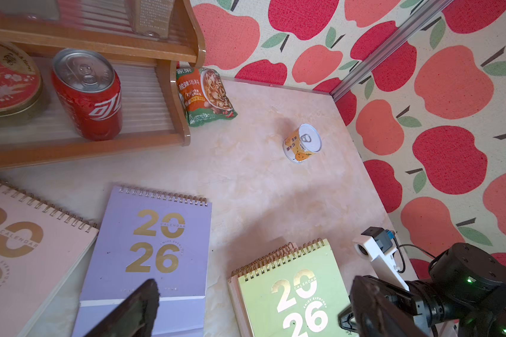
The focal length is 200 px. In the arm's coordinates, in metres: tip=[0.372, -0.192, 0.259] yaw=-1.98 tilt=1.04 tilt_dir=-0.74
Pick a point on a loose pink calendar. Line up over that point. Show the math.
Loose pink calendar: at (31, 261)
Going straight down, the gripper lands at: (169, 286)
Offset right in the picture ≈ -0.150 m
Offset up in the picture ≈ 0.022 m
Picture right, in the arm's axes = (cos(yaw), sin(yaw)) = (cos(-1.98), sin(-1.98)) = (-0.398, -0.917)
Picture up, in the arm's axes = (-sin(yaw), cos(yaw)) = (0.917, -0.398)
Move = offset right × picture right + offset up × picture up = -0.150 × (-0.398, -0.917) + 0.022 × (0.917, -0.398) = (0.080, 0.129) m
New position = tip + move = (0.372, -0.192) + (0.080, 0.129) = (0.452, -0.063) m
Distance to move = √(0.080² + 0.129²) = 0.152 m
Lined up before the move (within 0.02 m)? 0.152 ≥ 0.02, so no
